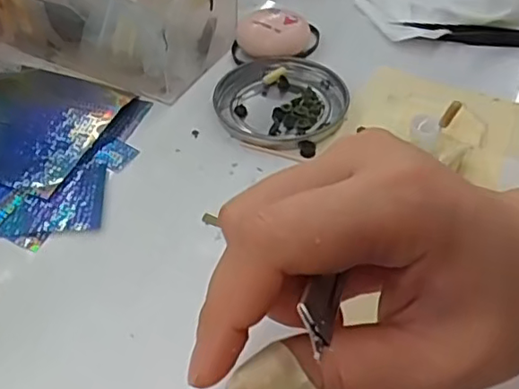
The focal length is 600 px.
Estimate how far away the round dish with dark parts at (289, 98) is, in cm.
36.6
